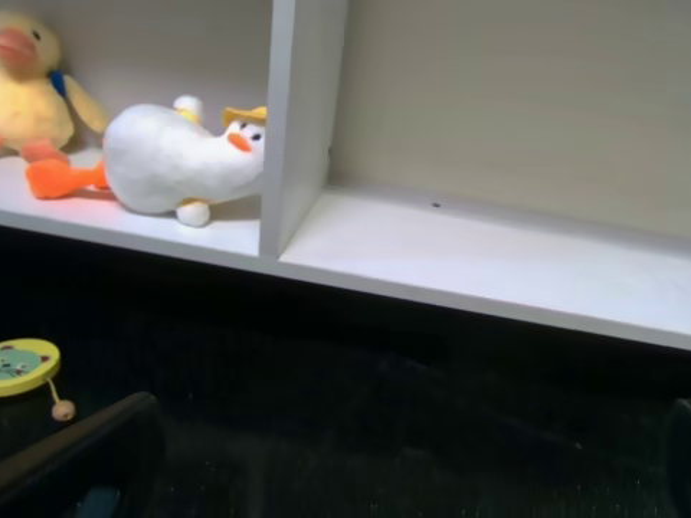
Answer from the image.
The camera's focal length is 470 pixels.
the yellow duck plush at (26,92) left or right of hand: left
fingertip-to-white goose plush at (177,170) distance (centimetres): 27
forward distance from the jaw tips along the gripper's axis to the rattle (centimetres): 15
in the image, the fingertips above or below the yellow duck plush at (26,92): below
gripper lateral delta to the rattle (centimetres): left 24
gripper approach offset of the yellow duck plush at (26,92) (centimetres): 32
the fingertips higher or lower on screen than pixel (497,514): higher
